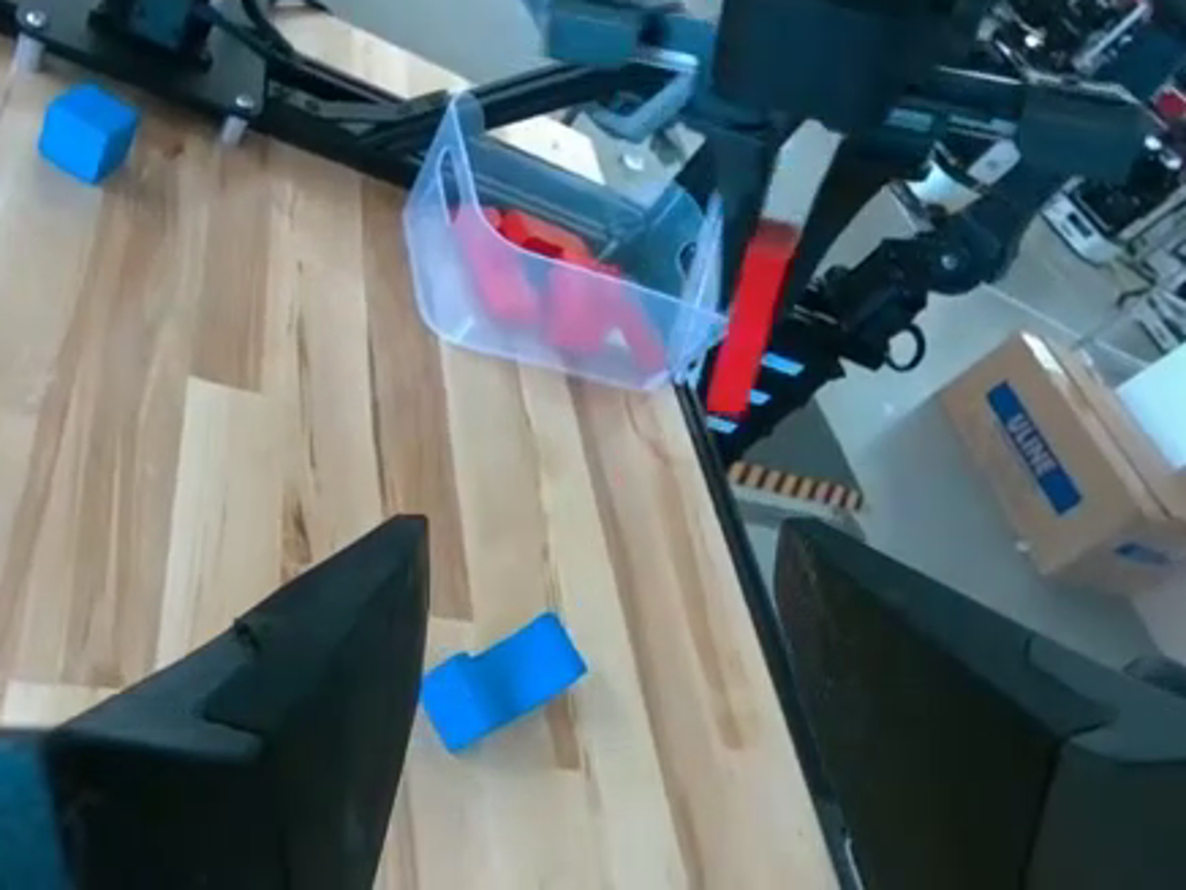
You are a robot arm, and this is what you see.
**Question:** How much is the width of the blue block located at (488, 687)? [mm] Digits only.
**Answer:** 29

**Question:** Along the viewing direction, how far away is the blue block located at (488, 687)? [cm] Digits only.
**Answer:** 34.4

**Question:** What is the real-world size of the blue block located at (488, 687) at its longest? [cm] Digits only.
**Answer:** 6.3

